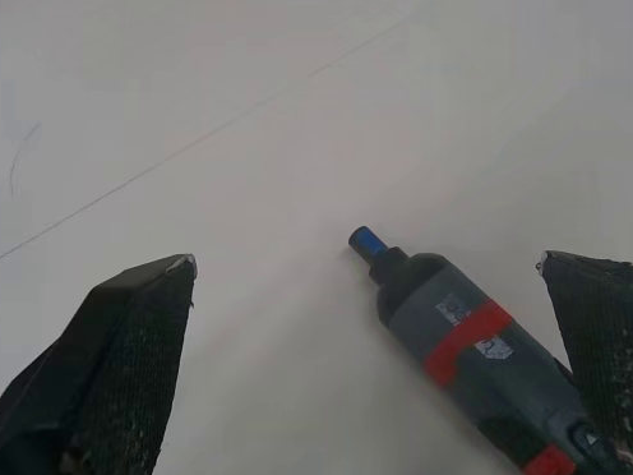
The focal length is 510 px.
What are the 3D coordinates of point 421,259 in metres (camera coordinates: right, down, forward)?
(0.037, 0.008, 0.178)

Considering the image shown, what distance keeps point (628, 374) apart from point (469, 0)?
27.0 centimetres

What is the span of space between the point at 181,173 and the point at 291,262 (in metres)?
0.075

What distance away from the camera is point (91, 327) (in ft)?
0.226

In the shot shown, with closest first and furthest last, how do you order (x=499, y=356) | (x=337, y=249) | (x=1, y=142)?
(x=499, y=356) → (x=337, y=249) → (x=1, y=142)

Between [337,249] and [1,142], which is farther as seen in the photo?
[1,142]

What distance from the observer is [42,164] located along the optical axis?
249mm

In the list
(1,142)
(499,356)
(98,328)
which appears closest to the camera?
(98,328)

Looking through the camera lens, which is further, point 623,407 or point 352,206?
point 352,206

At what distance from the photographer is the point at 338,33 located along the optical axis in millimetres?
282

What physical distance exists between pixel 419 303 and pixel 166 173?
138mm

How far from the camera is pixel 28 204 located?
237 mm

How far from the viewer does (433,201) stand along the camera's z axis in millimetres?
215

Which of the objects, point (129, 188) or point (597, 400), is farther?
point (129, 188)

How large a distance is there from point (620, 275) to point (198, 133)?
0.210m

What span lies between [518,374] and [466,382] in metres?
0.016

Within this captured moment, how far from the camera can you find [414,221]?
0.687 ft

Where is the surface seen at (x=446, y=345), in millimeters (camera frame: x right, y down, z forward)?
(41, 35, 161)

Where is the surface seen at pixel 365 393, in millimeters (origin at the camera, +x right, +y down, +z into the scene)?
(17, 53, 173)

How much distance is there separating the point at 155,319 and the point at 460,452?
0.123 m

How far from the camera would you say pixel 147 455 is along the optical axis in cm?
7.6

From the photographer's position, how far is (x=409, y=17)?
284 mm

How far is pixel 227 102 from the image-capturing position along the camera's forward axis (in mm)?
260
